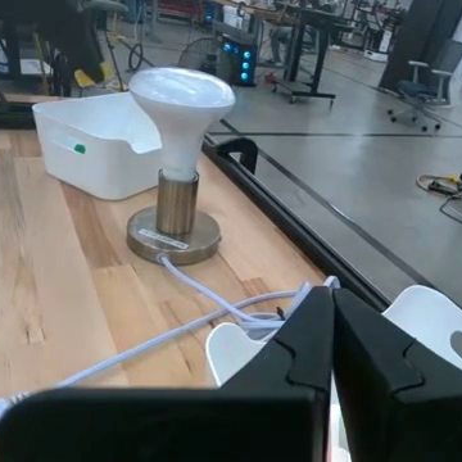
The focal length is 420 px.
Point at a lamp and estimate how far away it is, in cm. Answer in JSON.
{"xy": [184, 96], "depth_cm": 35.3}
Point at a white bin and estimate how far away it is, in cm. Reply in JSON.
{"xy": [99, 140], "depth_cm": 45.5}
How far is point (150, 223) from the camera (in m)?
0.443
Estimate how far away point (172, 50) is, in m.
4.439
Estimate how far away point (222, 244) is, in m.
0.470
